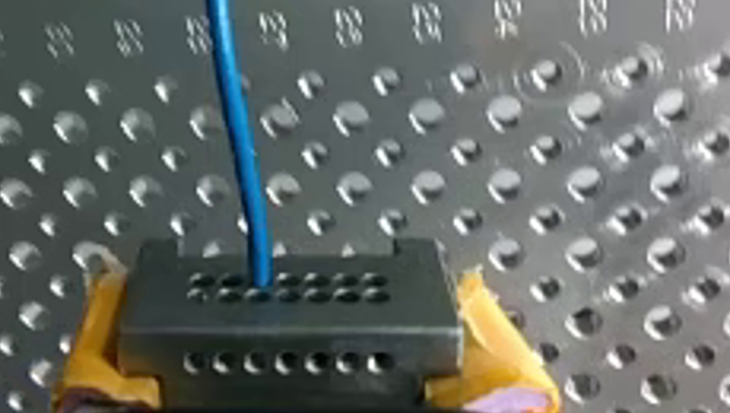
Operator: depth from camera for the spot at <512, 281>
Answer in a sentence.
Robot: From the lens, the spot at <512, 281> is about 26.7 centimeters away.
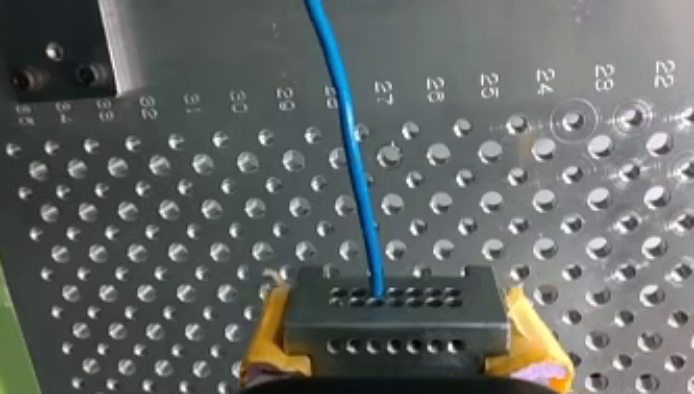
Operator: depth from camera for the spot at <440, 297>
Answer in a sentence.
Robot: From the lens, the spot at <440, 297> is about 11.7 centimeters away.
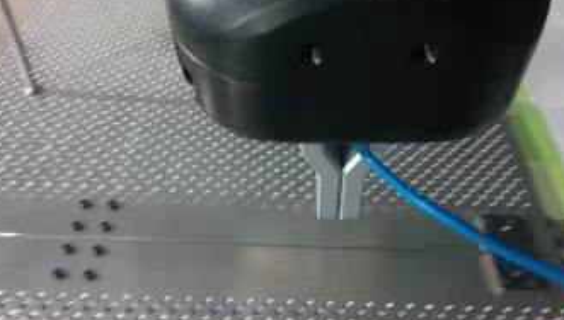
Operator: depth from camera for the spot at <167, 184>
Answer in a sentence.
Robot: From the lens, the spot at <167, 184> is about 61.1 centimeters away.
